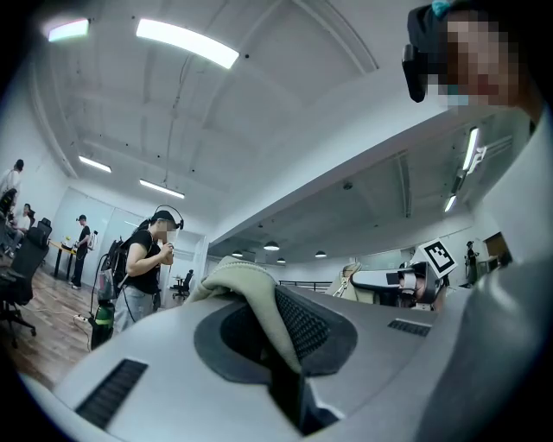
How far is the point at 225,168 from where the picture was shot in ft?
10.32

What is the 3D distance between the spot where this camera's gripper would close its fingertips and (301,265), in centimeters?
750.9

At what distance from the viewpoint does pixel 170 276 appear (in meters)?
4.07

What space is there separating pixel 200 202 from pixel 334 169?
422.4 centimetres

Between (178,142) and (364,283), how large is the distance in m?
3.75

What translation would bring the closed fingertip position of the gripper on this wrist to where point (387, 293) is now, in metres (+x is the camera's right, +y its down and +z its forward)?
(0.179, 0.066, 0.048)

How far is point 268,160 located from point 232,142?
90.3cm

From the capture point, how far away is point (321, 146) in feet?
4.53

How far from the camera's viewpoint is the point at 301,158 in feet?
5.27

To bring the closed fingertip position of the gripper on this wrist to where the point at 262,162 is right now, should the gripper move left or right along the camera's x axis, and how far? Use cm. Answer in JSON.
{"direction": "left", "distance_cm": 25.7}

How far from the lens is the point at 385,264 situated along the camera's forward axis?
456.5 cm

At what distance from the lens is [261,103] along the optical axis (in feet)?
5.73

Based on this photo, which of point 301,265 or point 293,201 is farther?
point 301,265

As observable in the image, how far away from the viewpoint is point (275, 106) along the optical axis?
1799 mm

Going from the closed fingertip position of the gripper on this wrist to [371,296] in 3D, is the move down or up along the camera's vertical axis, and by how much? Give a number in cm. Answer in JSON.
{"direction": "down", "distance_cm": 6.9}

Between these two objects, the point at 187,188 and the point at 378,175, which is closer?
the point at 378,175

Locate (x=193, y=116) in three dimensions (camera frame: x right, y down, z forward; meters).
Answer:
(-1.537, -2.039, 1.859)

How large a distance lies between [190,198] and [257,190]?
9.488 feet

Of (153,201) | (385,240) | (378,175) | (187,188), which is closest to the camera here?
(378,175)

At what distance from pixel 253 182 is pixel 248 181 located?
1.073ft

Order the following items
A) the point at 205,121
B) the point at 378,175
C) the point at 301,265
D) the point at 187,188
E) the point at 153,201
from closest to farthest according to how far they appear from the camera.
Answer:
the point at 205,121, the point at 378,175, the point at 153,201, the point at 187,188, the point at 301,265

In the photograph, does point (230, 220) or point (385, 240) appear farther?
point (385, 240)

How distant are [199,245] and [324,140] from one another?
4.65m

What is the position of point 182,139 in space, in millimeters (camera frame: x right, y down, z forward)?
(-2049, -1858, 2287)

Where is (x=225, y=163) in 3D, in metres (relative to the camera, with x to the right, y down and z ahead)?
(-1.201, -1.461, 2.996)

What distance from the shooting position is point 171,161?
2.79m

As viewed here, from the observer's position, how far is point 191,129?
2117 millimetres
